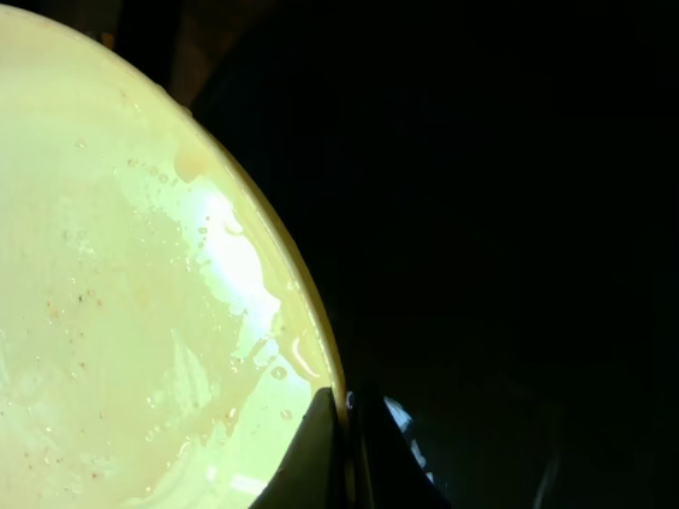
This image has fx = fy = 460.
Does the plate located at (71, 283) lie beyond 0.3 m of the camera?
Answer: no
